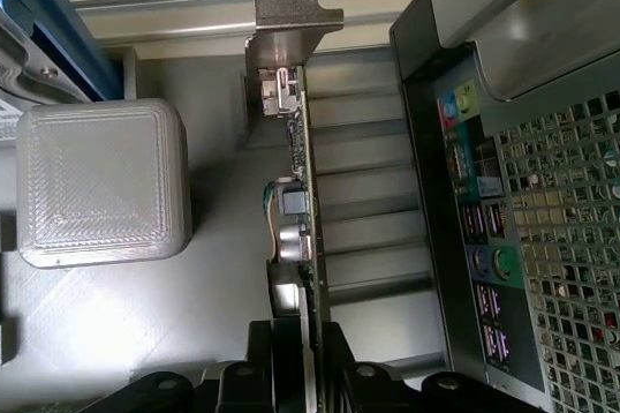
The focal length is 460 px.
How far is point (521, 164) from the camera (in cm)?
16.7
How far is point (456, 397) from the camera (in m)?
0.090
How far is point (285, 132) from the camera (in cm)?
22.9
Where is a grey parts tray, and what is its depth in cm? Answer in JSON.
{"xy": [104, 187], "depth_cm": 7.8}
